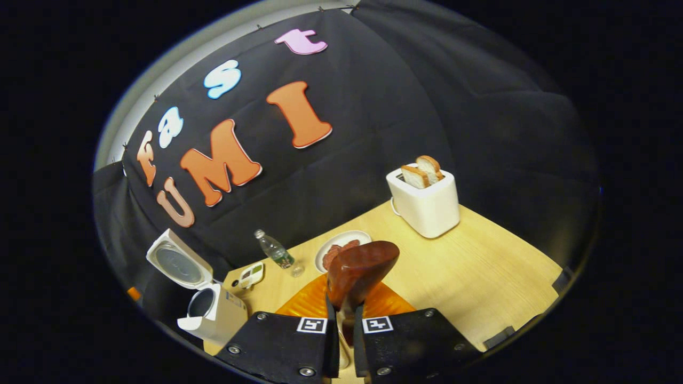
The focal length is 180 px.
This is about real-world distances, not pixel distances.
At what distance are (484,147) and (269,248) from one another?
0.861m

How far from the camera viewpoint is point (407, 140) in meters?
0.644

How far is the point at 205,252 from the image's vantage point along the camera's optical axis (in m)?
0.645

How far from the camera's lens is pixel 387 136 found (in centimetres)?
62.7

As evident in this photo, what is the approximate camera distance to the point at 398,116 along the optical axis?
0.601 meters

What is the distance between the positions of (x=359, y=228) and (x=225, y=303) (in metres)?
0.539

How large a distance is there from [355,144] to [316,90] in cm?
29.2

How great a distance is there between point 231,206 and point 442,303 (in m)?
0.790

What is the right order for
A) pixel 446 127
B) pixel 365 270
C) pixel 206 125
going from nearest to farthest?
pixel 365 270
pixel 206 125
pixel 446 127

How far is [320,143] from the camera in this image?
0.600 meters

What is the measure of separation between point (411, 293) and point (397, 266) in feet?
0.311

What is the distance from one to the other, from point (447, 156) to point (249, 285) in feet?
3.567

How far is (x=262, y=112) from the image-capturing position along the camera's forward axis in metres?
0.520

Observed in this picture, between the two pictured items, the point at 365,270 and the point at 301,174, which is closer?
the point at 365,270

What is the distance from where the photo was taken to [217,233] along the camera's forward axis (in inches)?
25.23

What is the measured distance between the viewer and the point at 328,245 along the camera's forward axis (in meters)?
0.559

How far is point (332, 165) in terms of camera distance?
637mm

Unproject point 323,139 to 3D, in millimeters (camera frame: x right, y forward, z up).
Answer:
(-70, 597, 236)

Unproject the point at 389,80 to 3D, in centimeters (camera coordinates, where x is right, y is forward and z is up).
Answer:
(19.7, 54.1, 54.6)

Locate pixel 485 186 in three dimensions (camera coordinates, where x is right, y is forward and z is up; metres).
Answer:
(0.620, 0.547, 0.044)

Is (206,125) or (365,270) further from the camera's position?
(206,125)

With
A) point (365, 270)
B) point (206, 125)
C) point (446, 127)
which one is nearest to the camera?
point (365, 270)

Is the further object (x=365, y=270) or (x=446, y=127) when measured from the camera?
(x=446, y=127)
